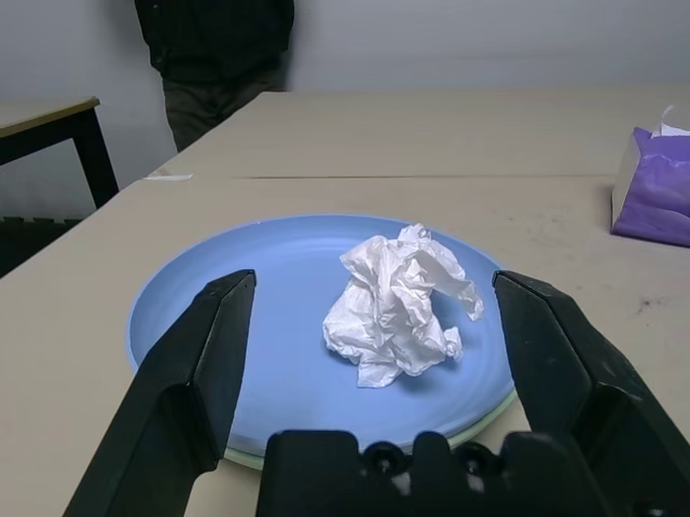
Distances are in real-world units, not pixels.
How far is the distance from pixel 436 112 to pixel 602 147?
0.296 meters

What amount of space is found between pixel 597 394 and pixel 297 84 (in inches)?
52.52

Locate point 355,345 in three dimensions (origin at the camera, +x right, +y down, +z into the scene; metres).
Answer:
(0.004, 0.039, 0.194)

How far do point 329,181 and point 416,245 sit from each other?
0.891 feet

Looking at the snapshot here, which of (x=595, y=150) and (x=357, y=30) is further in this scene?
(x=357, y=30)

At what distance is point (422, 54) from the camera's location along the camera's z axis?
3.852ft

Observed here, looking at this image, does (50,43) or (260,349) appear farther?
(50,43)

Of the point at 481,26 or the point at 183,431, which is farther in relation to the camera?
the point at 481,26

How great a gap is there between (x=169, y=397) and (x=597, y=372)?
0.259ft

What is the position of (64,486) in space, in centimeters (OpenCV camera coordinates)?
(-10.5, 8.5, 15.5)

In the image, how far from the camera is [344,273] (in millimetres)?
267

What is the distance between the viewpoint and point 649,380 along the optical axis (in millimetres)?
196

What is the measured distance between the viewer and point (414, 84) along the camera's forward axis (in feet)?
4.008

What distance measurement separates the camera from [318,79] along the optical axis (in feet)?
4.126

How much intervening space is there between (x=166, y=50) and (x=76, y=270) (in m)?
1.038

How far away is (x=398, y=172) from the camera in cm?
46.7

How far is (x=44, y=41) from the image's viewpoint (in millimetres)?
1320

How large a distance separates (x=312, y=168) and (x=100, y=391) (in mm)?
344

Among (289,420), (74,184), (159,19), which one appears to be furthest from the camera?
(74,184)

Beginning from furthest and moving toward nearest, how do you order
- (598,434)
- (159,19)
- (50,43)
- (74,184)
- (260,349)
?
1. (74,184)
2. (50,43)
3. (159,19)
4. (260,349)
5. (598,434)

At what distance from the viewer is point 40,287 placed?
0.925 ft

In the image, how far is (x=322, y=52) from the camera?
1216mm

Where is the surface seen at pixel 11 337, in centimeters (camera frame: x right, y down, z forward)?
(-18.8, 4.4, 23.5)
